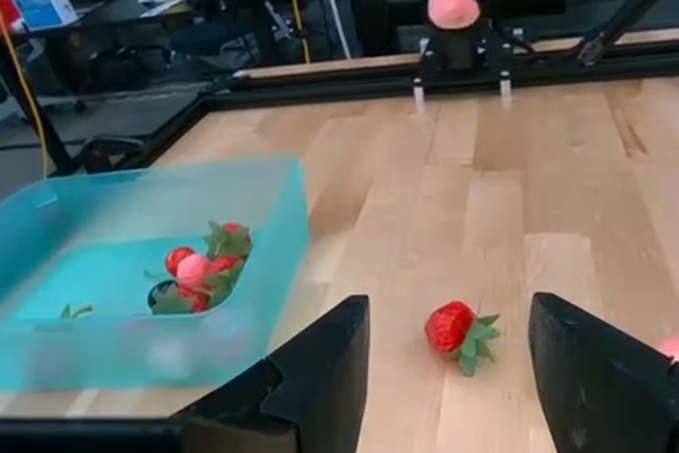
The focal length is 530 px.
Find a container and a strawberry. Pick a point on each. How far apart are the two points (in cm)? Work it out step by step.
Container: at (60, 251), depth: about 49.0 cm
Strawberry: at (458, 332), depth: about 30.5 cm
Difference across the image: about 35.7 cm
Depth difference = 49.0 - 30.5 = 18.5 cm
Straight-line distance = sqrt(difference across the image^2 + depth difference^2) = sqrt(35.7^2 + 18.5^2) = 40.2 cm
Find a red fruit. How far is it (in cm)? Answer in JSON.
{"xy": [181, 251], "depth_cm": 41.6}
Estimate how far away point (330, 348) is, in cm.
8.0
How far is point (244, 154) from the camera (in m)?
0.611
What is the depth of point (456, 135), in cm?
56.8
